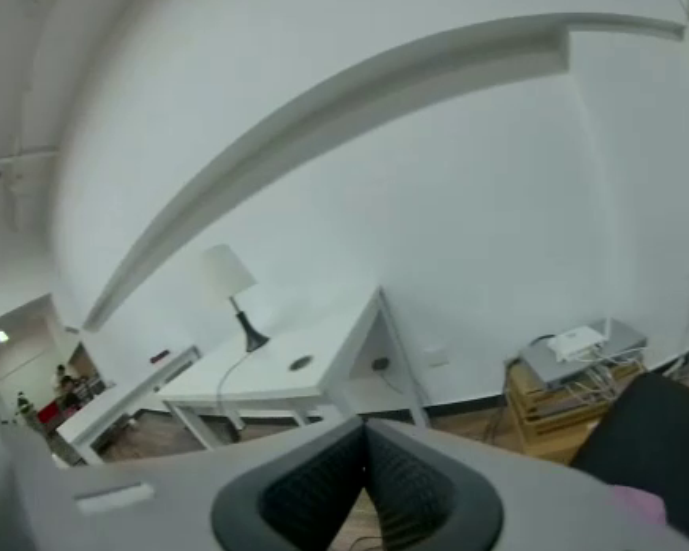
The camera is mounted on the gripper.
(1) camera to the spot at (338, 217) distance pls
A. 26.7 centimetres
B. 59.6 centimetres
C. 39.9 centimetres
D. 88.9 centimetres
Solution: D
(2) Which is farther away in this picture, the spot at (421, 319) or the spot at (275, 294)?
A. the spot at (275, 294)
B. the spot at (421, 319)
Solution: A
(3) Along the viewing direction, how far away is the spot at (307, 122)?
A. 49.8 centimetres
B. 135.9 centimetres
C. 82.3 centimetres
Solution: C
(4) Tell which is farther away: the spot at (304, 422) or the spot at (523, 231).
A. the spot at (304, 422)
B. the spot at (523, 231)
Solution: A
(5) Determine whether the spot at (460, 166) is positioned at a distance of less than 140 centimetres from the camera.
A. Yes
B. No
Solution: A
(6) Distance from the spot at (523, 231) to the spot at (338, 217)?
A. 31.7 centimetres
B. 282.2 centimetres
C. 65.7 centimetres
D. 136.2 centimetres
Solution: C
